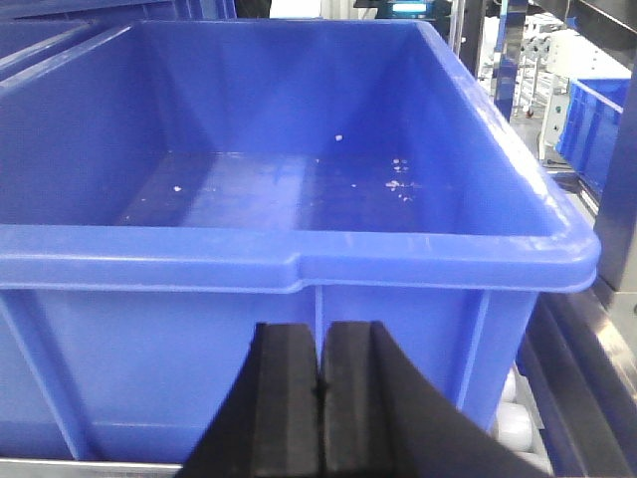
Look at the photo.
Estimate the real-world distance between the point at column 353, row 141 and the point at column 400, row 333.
44.9 cm
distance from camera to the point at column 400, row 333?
22.1 cm
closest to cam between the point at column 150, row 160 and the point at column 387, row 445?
the point at column 387, row 445
